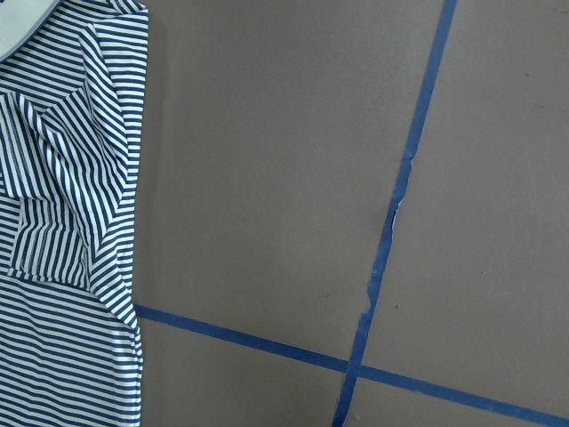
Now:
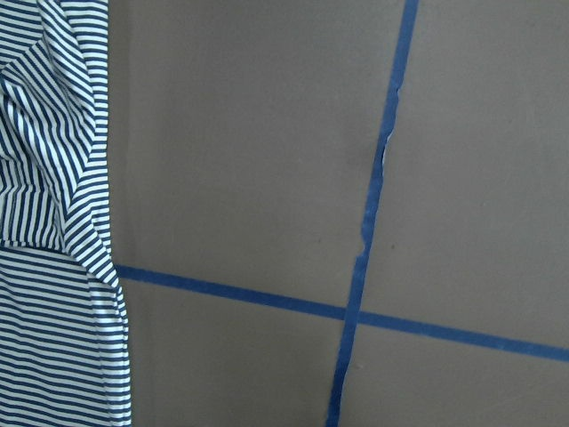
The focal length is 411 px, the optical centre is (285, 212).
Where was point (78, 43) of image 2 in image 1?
[118, 97]
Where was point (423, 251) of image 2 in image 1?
[425, 312]
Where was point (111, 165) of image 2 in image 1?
[138, 210]
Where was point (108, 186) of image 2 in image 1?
[133, 230]
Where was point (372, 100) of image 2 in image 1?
[387, 167]
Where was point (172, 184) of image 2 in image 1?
[193, 232]
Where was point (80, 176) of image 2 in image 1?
[110, 222]
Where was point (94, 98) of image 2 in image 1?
[128, 148]
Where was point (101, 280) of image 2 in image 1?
[122, 321]
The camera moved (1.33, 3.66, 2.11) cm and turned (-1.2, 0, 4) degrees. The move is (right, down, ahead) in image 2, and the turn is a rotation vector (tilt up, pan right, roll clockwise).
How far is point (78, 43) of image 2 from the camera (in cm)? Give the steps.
In image 1: (118, 97)
Lens distortion: small
Without the rotation = (118, 97) rotated by (1.2, 0, -4) degrees = (109, 100)
Parallax in y = 100 - 43 = 57 px
Pixels from centre = 100 - 212 = -112 px
Depth = (focal length * move down - pixels from centre * move ahead) / parallax = (411 * 3.66 - (-112) * 2.11) / 57 = (1504.26 - (-236.32)) / 57 = 1740.58 / 57 = 30.5 cm
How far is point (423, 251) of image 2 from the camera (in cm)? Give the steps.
In image 1: (425, 312)
Lens distortion: small
Without the rotation = (425, 312) rotated by (1.2, 0, -4) degrees = (431, 293)
Parallax in y = 293 - 251 = 42 px
Pixels from centre = 293 - 212 = 81 px
Depth = (focal length * move down - pixels from centre * move ahead) / parallax = (411 * 3.66 - 81 * 2.11) / 42 = (1504.26 - 170.91) / 42 = 1333.35 / 42 = 31.7 cm
